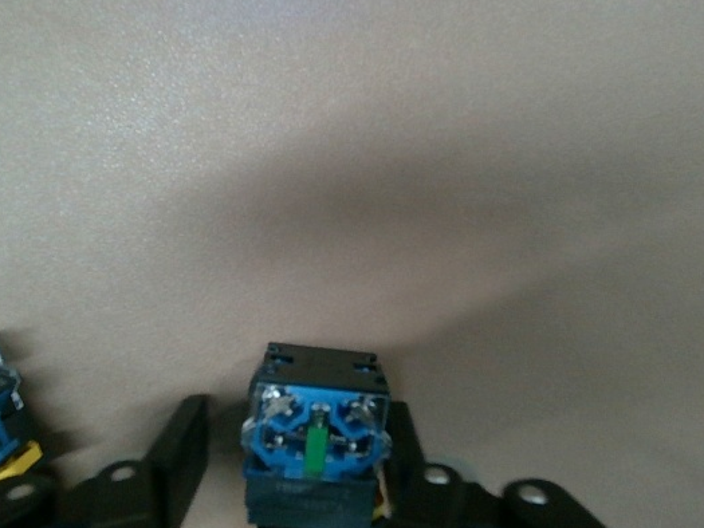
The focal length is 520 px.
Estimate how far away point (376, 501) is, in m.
0.135
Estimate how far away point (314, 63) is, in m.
0.141
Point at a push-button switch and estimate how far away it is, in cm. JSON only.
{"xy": [311, 445], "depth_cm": 12.4}
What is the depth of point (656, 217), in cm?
15.0
